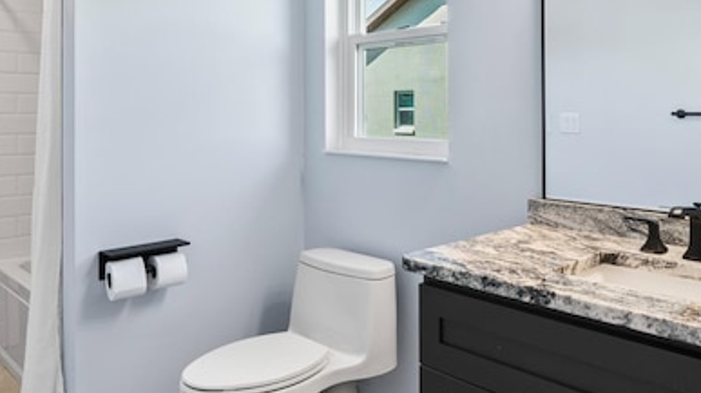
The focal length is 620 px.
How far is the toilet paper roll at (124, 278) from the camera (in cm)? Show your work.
Opposite edges: (105, 281), (147, 274)
Real size ≈ 14.0 cm
Apparent size = √((147 − 105)² + (281 − 274)²) = 43 px
Depth = focal length × real size / apparent size = 620 × 14.0 / 43 = 201.9 cm
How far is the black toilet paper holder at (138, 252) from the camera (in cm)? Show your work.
Opposite edges: (97, 260), (189, 245)
Real size ≈ 31.8 cm
Apparent size = √((189 − 97)² + (260 − 245)²) = 93 px
Depth = focal length × real size / apparent size = 620 × 31.8 / 93 = 212.0 cm
